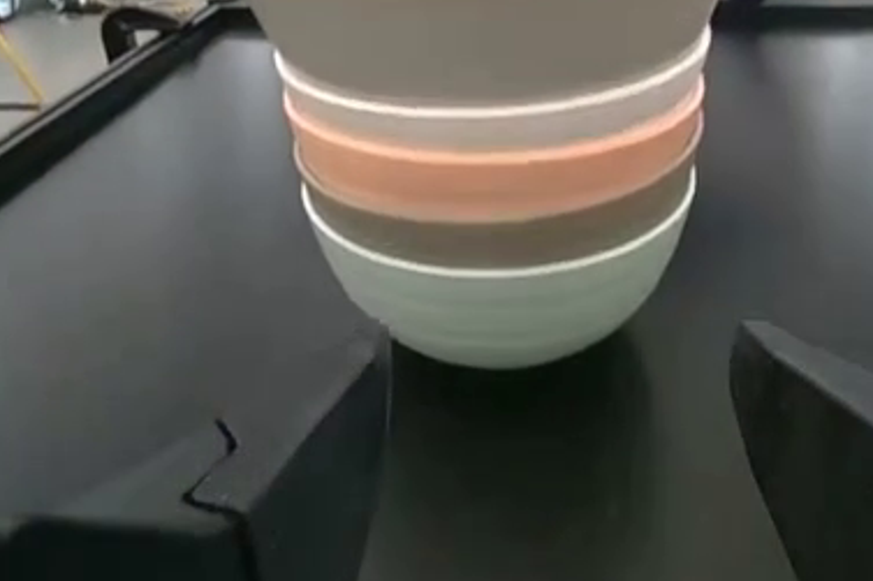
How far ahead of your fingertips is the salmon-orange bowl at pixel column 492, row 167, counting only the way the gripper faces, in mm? 111 millimetres
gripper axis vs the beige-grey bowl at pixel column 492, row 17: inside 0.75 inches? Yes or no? no
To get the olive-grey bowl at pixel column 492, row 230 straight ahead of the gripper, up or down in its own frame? down
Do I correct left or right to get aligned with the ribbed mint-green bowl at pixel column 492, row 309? left
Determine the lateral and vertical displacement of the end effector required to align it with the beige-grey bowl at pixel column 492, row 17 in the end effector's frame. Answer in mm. left 12 millimetres; up 42 millimetres
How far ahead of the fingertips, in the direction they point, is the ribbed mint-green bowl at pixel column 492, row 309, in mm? 122 millimetres
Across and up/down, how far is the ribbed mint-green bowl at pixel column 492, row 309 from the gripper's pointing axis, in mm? left 12 millimetres; down 50 millimetres
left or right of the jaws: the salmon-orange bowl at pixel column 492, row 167 left
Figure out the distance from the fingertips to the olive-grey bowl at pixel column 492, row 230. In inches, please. 4.7 inches
